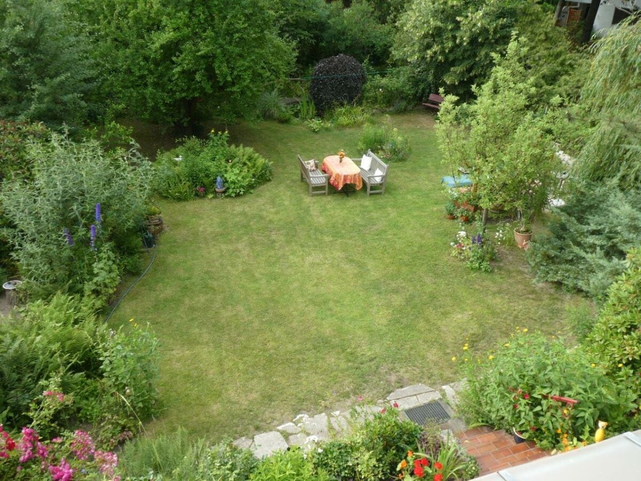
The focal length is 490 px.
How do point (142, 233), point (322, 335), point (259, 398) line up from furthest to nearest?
point (142, 233) > point (322, 335) > point (259, 398)

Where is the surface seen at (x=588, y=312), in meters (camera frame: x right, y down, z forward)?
(3.51, 0.94, 6.40)

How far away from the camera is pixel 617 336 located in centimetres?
501

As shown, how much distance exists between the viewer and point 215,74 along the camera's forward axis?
1235cm

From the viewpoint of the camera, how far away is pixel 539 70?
13695 millimetres

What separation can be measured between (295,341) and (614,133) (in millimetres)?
5922

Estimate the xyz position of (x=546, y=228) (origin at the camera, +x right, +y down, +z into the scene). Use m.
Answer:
(4.28, -0.23, 9.27)

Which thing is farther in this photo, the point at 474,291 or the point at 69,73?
the point at 69,73

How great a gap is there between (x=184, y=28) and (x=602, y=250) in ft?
32.2

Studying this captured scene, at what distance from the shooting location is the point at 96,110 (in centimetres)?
1199

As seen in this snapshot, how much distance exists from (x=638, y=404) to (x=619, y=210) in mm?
3411

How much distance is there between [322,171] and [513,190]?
4847 millimetres

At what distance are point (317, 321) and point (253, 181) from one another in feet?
17.5

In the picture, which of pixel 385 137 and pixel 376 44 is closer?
pixel 385 137

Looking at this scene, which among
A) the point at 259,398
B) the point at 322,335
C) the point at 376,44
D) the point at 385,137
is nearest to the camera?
the point at 259,398

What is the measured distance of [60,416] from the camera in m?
5.38

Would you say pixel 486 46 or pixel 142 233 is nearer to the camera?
pixel 142 233

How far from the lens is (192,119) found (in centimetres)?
1370

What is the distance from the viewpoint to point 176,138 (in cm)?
1415

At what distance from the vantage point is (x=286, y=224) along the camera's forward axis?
10375 millimetres

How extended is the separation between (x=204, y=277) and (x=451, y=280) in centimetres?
432

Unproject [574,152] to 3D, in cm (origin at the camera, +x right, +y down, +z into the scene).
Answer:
(464, -162, 893)

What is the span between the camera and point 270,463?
4227mm
